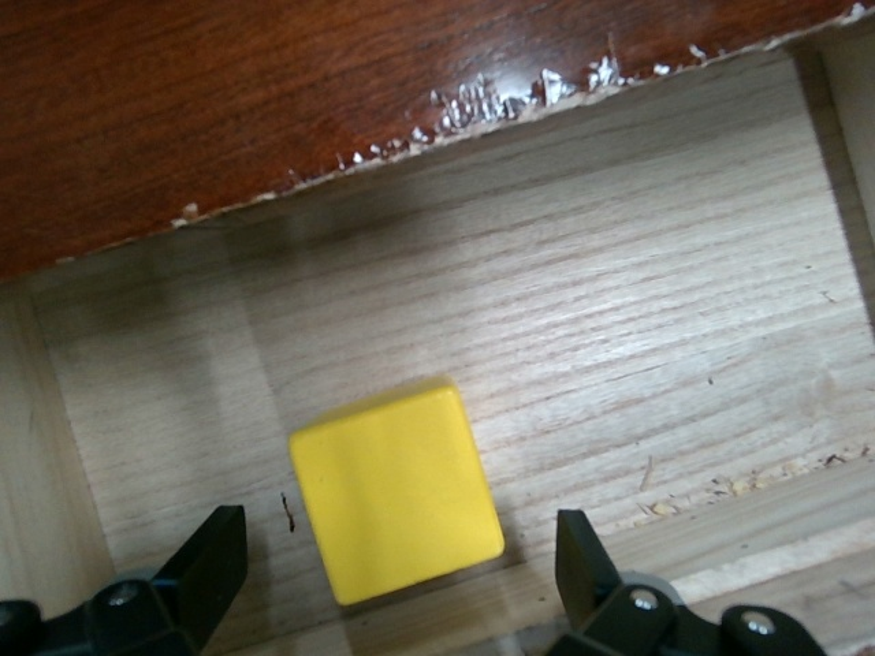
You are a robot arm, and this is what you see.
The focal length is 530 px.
Estimate the sideways and vertical offset of the block seen at [397, 492] from the gripper's line of sight.
1 mm left and 18 mm up
